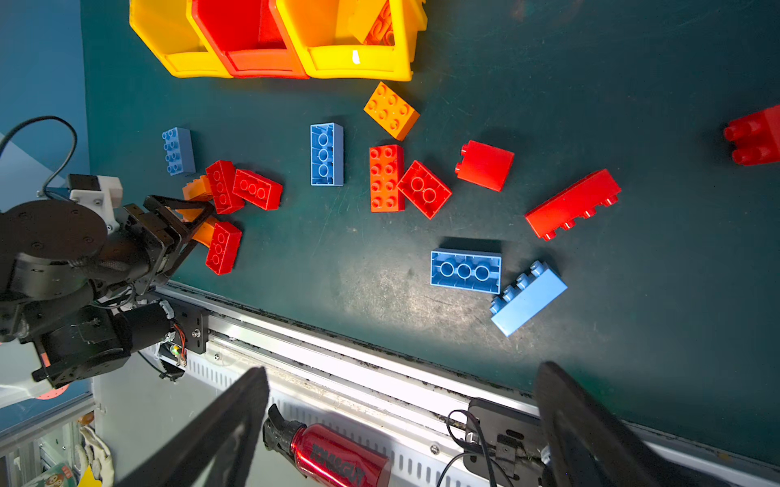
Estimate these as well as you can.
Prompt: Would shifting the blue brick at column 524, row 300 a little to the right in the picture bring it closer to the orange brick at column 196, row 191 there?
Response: No

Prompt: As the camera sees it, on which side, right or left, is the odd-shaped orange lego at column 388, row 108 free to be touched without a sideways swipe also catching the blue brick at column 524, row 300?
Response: Left

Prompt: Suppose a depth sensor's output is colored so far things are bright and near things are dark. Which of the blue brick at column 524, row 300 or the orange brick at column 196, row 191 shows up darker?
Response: The blue brick

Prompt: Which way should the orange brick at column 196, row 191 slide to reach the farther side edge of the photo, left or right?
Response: Right

